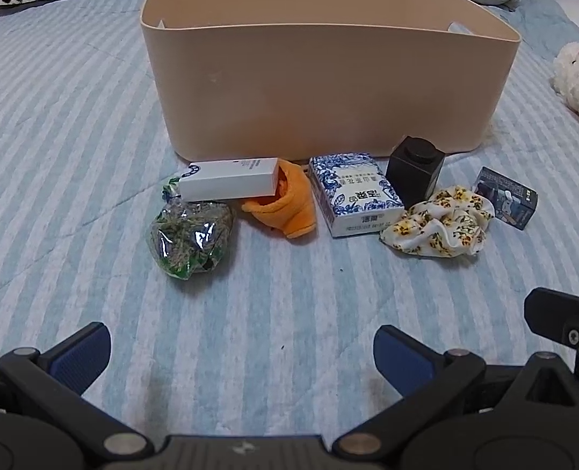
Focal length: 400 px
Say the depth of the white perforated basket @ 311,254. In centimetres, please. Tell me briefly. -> The camera can't see the white perforated basket from here.
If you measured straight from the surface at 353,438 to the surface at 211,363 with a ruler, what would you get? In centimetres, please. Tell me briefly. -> approx 14.2 cm
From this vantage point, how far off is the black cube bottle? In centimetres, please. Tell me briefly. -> I'd estimate 24.9 cm.
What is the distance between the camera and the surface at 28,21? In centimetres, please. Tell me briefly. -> The surface at 28,21 sits about 53.4 cm away.
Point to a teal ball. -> There isn't a teal ball in this view.
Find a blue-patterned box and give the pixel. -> 356,200
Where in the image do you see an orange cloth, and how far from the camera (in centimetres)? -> 289,206, 22.8 cm
